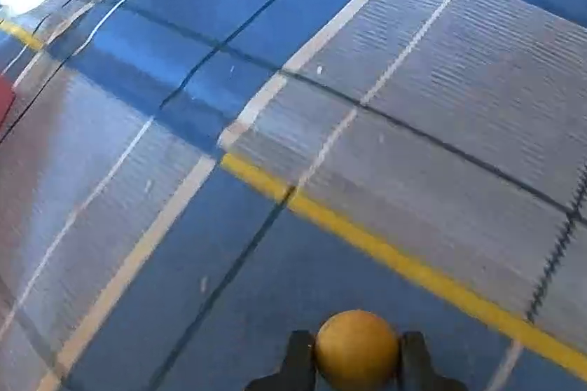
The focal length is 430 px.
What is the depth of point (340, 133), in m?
0.165
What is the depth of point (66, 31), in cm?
21.2
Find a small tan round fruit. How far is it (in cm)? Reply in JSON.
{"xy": [356, 351], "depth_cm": 10.8}
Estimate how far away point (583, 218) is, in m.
0.144
